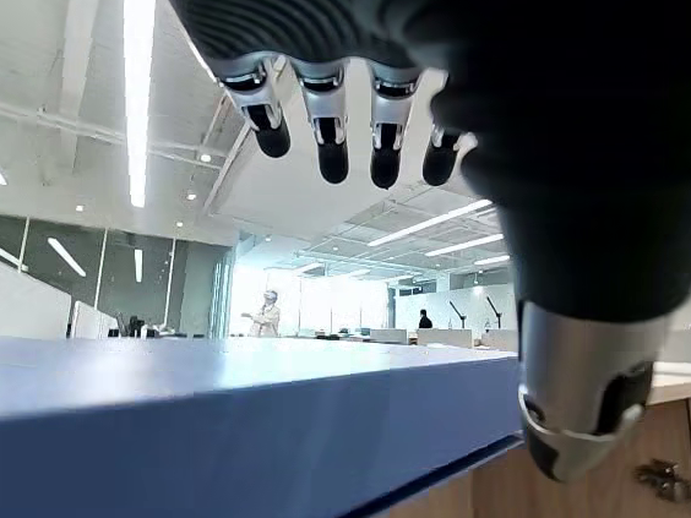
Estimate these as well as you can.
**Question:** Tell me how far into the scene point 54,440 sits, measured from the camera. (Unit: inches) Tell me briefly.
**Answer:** Roughly 2.9 inches from the viewpoint.

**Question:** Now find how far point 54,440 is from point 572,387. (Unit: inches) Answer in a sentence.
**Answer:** It's about 3.9 inches.

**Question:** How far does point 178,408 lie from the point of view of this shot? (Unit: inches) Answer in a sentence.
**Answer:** The camera is 3.4 inches from point 178,408.

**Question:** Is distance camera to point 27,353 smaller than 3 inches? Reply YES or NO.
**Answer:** NO.

